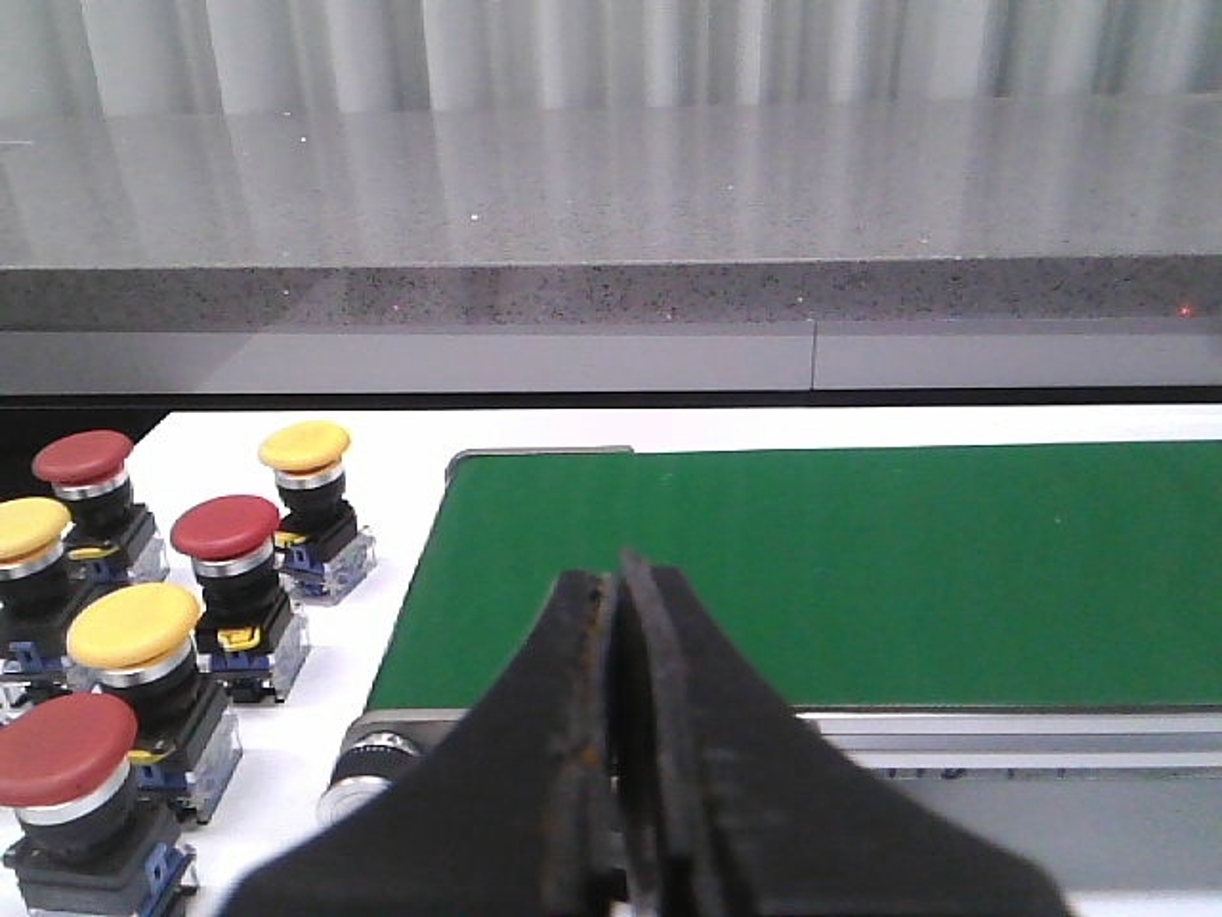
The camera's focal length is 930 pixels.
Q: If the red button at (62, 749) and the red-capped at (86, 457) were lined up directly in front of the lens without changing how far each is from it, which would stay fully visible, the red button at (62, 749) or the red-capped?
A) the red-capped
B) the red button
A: B)
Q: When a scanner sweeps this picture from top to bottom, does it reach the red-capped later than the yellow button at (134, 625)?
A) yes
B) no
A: B)
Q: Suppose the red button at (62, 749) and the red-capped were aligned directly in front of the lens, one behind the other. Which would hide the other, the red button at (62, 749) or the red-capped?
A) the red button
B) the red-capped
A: A)
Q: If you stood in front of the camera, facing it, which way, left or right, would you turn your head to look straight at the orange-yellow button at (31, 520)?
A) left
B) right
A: B)
